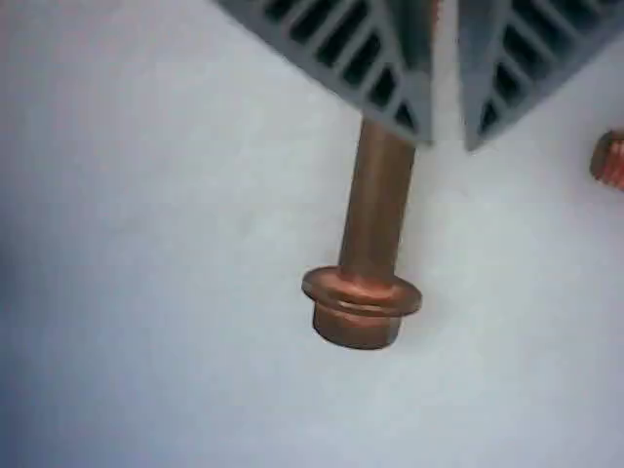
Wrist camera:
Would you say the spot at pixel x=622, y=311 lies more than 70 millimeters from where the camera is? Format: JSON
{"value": true}
